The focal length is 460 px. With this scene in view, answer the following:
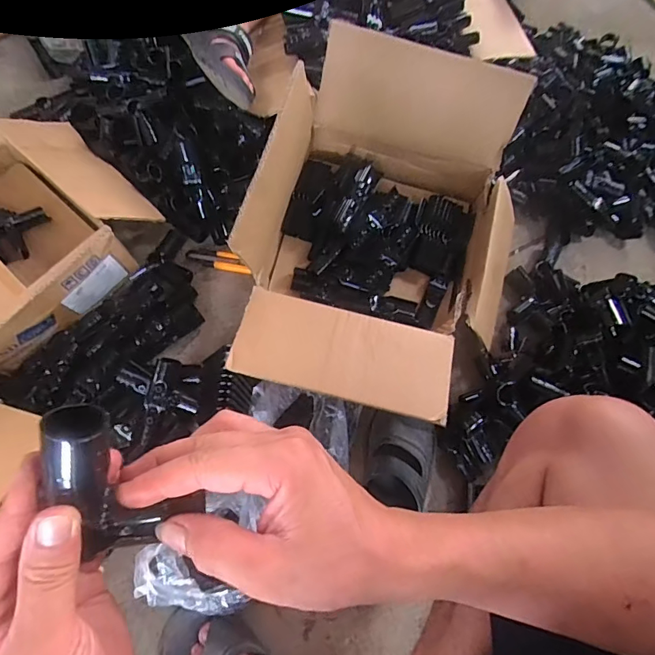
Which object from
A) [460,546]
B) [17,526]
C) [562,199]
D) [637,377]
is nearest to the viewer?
[17,526]

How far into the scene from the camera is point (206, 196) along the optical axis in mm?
827

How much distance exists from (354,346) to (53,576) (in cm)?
47.0

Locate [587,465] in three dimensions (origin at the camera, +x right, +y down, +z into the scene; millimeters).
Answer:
(212, 112, 374)

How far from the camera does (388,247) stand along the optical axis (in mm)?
770

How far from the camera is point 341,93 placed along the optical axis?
2.389 ft

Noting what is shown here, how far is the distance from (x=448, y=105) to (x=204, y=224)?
18.27 inches

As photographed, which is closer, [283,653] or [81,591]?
[81,591]

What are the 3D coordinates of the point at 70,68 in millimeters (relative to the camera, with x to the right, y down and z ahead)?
(-569, -573, 1014)

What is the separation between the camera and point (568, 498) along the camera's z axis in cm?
37.9

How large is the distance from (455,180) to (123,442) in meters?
0.689

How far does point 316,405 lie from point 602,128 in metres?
0.828

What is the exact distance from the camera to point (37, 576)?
21.5 cm

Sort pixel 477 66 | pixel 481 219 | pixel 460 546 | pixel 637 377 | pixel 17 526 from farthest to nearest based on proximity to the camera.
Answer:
pixel 481 219
pixel 477 66
pixel 637 377
pixel 460 546
pixel 17 526

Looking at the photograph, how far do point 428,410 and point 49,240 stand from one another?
27.46 inches

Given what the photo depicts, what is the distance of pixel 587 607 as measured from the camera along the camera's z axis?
0.267 meters

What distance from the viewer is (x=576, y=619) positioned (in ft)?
0.892

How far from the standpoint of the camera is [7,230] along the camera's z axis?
30.21 inches

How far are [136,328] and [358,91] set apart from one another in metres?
0.517

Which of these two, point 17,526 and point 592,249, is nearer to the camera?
point 17,526

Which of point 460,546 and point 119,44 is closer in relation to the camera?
point 460,546

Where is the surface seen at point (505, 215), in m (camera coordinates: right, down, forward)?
(0.306, -0.191, 0.785)

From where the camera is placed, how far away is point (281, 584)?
0.218 meters
